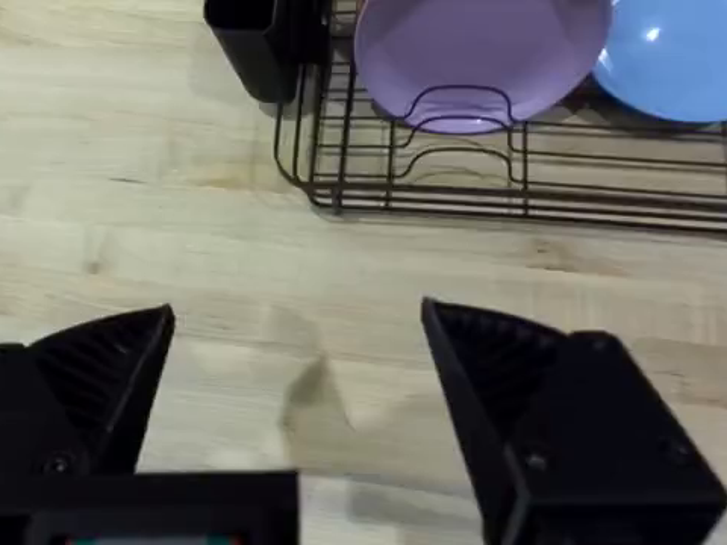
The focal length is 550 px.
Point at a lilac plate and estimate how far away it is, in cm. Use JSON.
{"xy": [517, 47], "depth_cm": 41.8}
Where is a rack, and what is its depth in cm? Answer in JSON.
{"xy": [597, 165], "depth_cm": 46.3}
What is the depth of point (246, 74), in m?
0.44
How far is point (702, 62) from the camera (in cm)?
45.2
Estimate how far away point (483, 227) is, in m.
0.46
